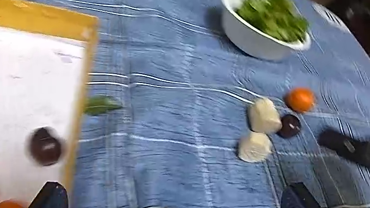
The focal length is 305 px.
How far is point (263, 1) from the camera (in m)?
0.425
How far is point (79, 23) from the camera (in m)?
0.293
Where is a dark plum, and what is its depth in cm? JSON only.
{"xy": [46, 145], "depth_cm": 20.1}
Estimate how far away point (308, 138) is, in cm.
33.3
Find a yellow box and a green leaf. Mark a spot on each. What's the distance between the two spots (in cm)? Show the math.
Yellow box: pixel (4, 6), depth ≈ 27.2 cm
Green leaf: pixel (103, 106), depth ≈ 26.7 cm
Difference across the image ≈ 15.5 cm
Depth difference = 27.2 − 26.7 = 0.5 cm
Total distance = √(difference across the image² + depth difference²) = √(15.5² + 0.5²) = 15.5 cm
